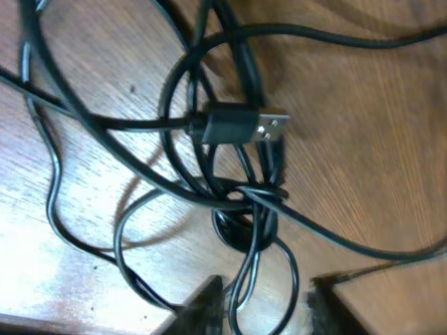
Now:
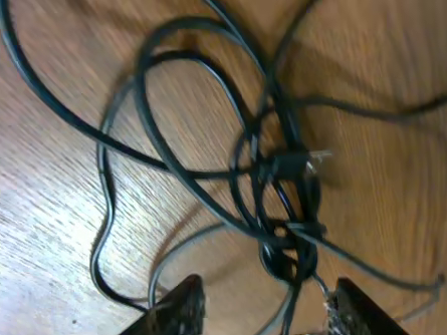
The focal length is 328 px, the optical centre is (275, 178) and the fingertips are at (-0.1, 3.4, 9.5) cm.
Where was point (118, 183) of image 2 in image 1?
[62, 135]
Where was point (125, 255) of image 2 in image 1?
[84, 207]
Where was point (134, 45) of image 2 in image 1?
out of view
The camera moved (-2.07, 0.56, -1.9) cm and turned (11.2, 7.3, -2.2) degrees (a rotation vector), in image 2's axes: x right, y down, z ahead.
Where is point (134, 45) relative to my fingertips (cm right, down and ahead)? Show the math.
Match in image 1: out of view, so can't triangulate
Depth by eye ≈ 11.1 cm
Right of the camera = (x − centre x) × depth ÷ focal length = (134 − 275) × 11.1 ÷ 328 = -4.8 cm
Down from the camera = (y − centre y) × depth ÷ focal length = (45 − 178) × 11.1 ÷ 328 = -4.5 cm
From the fingertips = (right, down, depth) − fingertips = (-4.8, -4.5, 11.1) − (-0.1, 3.4, 9.5) = (-4.7, -7.9, 1.6) cm
Between the fingers? no
